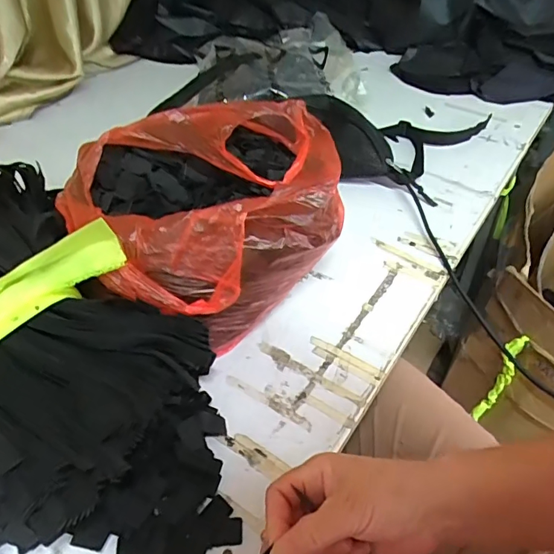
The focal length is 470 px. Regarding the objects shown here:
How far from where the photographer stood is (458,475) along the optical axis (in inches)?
12.54

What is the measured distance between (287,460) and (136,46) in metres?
0.854

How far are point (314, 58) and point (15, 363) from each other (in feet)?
2.299

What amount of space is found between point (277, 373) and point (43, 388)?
0.702ft

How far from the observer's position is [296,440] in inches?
16.92

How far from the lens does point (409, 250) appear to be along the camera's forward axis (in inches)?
22.83

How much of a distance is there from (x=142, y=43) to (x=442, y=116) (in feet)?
1.937

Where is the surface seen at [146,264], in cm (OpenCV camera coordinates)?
(-11.6, -1.2, 41.9)

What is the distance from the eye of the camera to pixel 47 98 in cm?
83.7

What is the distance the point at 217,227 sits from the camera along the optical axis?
0.400 meters

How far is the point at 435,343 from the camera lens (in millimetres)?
1131

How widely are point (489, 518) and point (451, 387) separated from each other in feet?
2.391

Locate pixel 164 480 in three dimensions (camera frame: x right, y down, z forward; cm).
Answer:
(-9.4, 17.0, 39.4)

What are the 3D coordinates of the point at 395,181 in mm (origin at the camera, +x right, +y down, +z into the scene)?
(162, -131, 643)

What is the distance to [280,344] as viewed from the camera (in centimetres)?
49.7

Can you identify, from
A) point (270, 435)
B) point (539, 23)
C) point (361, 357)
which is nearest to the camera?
point (270, 435)

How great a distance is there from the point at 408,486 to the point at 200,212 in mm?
266

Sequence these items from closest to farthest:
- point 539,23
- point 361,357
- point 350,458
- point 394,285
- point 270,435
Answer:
point 350,458
point 270,435
point 361,357
point 394,285
point 539,23

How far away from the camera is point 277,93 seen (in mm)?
745

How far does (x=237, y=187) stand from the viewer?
51.5cm

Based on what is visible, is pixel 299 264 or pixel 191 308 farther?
pixel 299 264

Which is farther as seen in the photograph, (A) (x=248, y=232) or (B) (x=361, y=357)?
(B) (x=361, y=357)
